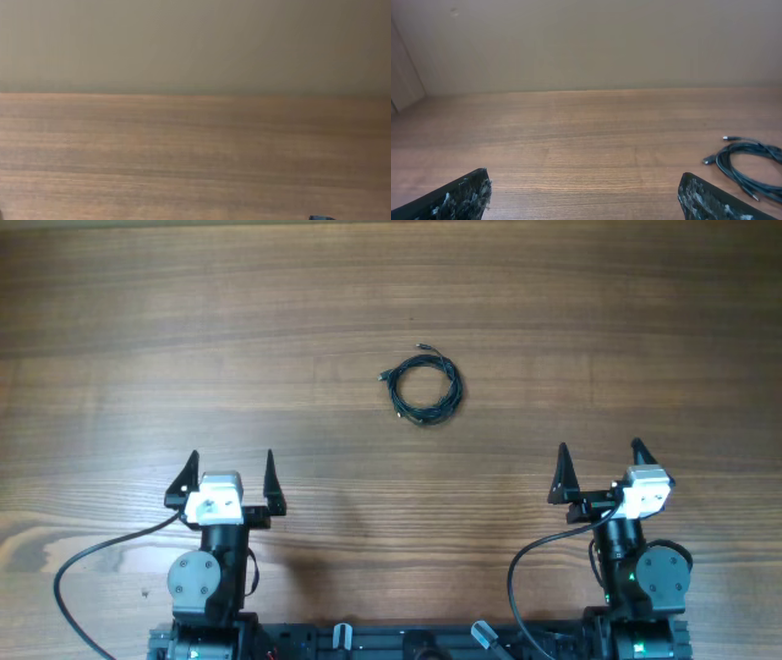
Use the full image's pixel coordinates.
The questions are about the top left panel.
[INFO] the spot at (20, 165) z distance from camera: 17 inches.
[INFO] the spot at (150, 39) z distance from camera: 24 inches.
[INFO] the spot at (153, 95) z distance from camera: 25 inches.
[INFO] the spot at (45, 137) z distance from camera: 19 inches.
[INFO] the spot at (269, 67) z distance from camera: 25 inches.
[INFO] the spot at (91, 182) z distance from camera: 16 inches.
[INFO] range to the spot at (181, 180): 17 inches.
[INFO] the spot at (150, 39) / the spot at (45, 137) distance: 9 inches.
